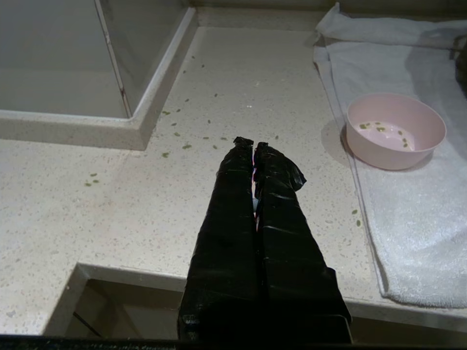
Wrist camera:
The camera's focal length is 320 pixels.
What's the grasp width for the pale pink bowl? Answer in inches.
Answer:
4.7
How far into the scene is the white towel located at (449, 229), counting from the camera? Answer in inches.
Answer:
13.8
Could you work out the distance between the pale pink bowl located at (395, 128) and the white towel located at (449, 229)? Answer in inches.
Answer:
6.7
